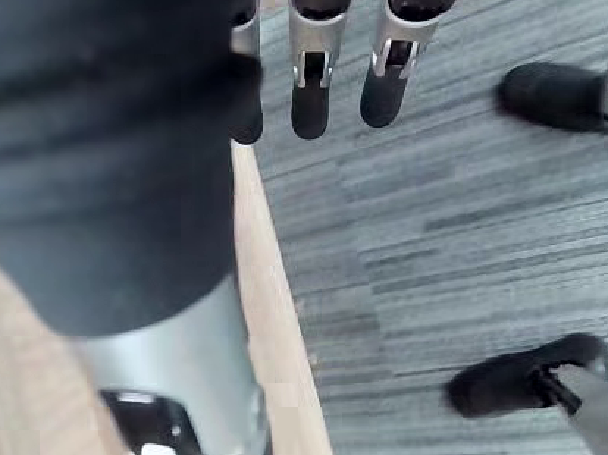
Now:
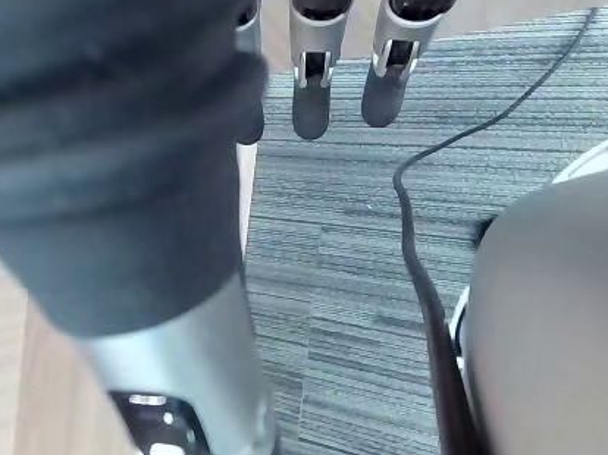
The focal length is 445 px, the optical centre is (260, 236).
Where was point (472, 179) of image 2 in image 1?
[468, 51]
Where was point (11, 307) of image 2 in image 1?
[65, 361]
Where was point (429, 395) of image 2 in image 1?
[509, 279]
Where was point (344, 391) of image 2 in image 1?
[422, 310]
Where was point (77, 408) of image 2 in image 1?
hidden
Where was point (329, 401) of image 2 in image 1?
[412, 326]
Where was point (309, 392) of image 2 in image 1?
[388, 326]
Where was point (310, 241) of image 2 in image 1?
[331, 179]
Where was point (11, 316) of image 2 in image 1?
[68, 369]
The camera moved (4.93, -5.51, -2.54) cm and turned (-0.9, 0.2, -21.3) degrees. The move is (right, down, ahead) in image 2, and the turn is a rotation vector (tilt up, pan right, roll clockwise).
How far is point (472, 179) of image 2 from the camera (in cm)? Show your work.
Match in image 1: (468, 51)
Lens distortion: small
With the camera's turn undone = (468, 51) rotated by (0.9, -0.2, 21.3) degrees = (522, 132)
Disparity in x = 522 - 472 = 50 px
Pixels from centre = 522 - 260 = 262 px
Depth = (focal length * move right - pixels from centre * move ahead) / disparity = (445 * 4.93 - 262 * (-2.54)) / 50 = (2193.85 - (-665.48)) / 50 = 2859.33 / 50 = 57.2 cm
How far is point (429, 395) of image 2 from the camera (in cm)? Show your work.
Match in image 1: (509, 279)
Lens distortion: small
With the camera's turn undone = (509, 279) rotated by (0.9, -0.2, 21.3) degrees = (475, 359)
Disparity in x = 475 - 429 = 46 px
Pixels from centre = 475 - 260 = 215 px
Depth = (focal length * move right - pixels from centre * move ahead) / disparity = (445 * 4.93 - 215 * (-2.54)) / 46 = (2193.85 - (-546.1)) / 46 = 2739.95 / 46 = 59.6 cm
